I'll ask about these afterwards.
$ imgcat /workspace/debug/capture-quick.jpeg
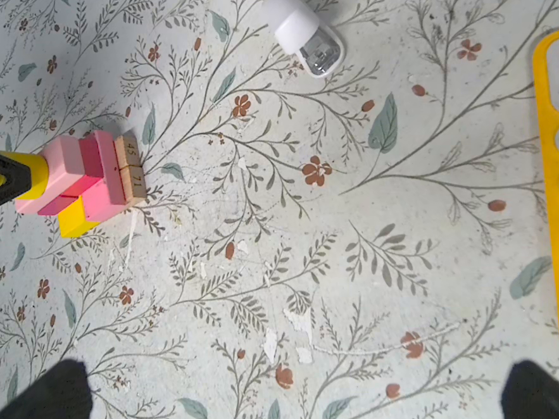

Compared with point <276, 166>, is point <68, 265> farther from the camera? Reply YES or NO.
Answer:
YES
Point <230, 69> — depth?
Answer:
12.0 inches
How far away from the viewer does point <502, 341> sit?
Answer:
8.3 inches
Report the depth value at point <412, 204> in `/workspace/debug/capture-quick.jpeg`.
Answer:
9.2 inches
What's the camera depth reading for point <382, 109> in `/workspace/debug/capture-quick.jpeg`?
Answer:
9.6 inches
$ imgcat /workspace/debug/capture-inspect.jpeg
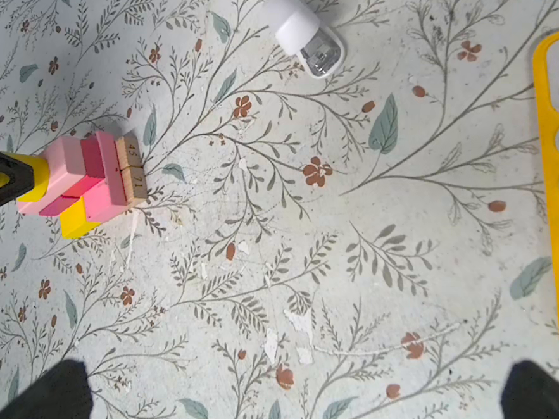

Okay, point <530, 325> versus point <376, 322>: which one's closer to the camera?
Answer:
point <530, 325>
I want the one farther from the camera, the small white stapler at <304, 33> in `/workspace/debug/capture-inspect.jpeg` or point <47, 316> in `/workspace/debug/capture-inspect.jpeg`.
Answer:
point <47, 316> in `/workspace/debug/capture-inspect.jpeg`
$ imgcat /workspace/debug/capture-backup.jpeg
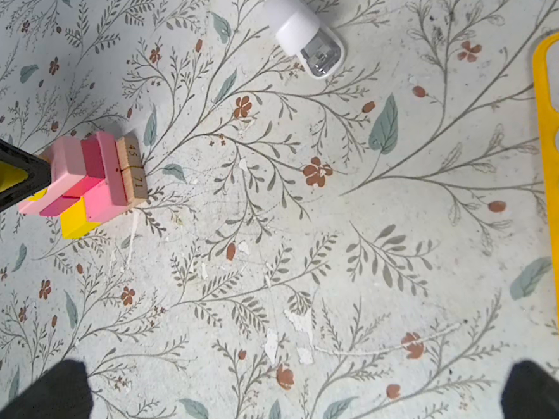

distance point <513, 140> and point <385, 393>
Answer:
5.6 inches
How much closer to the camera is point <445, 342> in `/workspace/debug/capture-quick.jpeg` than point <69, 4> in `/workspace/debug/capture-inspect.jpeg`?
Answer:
7.5 inches
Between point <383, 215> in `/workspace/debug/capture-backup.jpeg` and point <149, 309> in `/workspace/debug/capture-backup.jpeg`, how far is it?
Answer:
7.5 inches
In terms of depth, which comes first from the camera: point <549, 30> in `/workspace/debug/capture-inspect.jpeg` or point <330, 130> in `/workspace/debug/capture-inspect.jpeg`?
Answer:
point <549, 30> in `/workspace/debug/capture-inspect.jpeg`
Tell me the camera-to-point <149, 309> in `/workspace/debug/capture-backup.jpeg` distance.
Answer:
13.1 inches
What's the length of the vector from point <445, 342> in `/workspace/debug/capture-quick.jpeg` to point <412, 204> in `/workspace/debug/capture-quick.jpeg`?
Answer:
2.6 inches
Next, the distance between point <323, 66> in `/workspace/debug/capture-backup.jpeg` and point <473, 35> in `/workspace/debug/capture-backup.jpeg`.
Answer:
3.5 inches
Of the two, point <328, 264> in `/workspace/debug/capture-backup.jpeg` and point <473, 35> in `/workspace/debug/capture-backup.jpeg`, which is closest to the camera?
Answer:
point <473, 35> in `/workspace/debug/capture-backup.jpeg`
